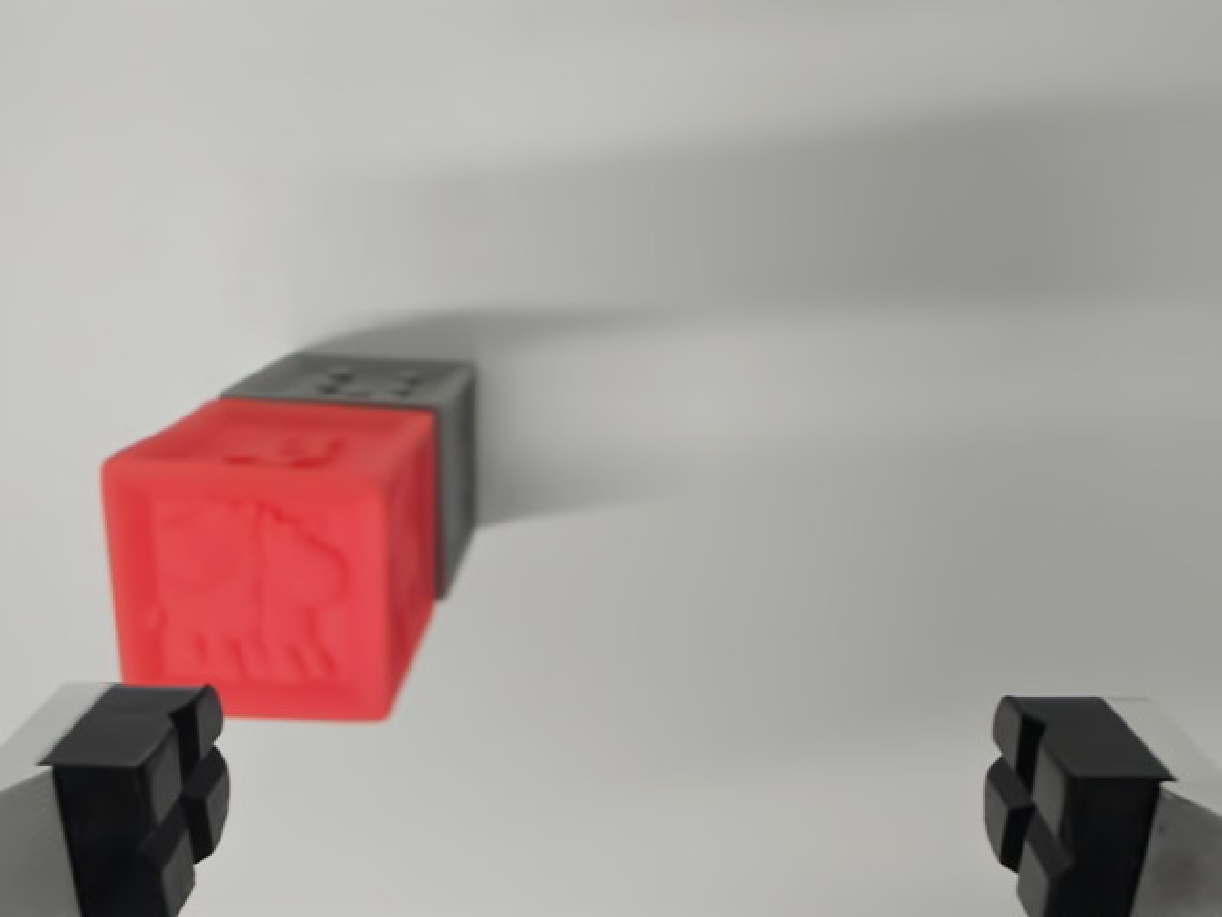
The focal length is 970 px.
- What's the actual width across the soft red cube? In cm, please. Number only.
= 7.2
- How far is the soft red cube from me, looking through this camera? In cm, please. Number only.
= 19.1
